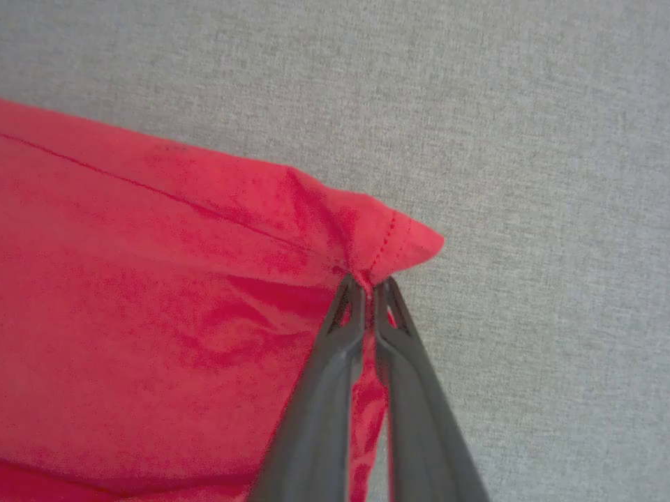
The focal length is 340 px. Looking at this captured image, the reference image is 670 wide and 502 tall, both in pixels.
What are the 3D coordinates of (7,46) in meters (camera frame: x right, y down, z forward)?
(-0.144, -0.090, 0.150)

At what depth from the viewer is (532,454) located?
0.473 feet

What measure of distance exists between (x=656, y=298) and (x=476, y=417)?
0.097 m

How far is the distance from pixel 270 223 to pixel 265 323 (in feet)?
0.130

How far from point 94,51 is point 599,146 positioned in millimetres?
224

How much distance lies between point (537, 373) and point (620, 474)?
66 mm

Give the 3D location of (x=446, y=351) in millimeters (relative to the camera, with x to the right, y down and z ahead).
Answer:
(47, 42, 142)

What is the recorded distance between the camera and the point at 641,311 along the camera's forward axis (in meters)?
0.142

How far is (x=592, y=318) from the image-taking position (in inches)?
5.59

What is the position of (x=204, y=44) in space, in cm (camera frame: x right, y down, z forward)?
(-5.5, -8.8, 14.7)

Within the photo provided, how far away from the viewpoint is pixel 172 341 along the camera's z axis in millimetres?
141

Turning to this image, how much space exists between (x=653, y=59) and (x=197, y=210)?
0.713ft

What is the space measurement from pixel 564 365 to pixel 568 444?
1.42 inches

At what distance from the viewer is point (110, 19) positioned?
149mm

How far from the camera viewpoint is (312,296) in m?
0.137

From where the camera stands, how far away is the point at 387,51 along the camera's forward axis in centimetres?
14.6

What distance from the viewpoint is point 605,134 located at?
0.473ft

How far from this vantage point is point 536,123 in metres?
0.144
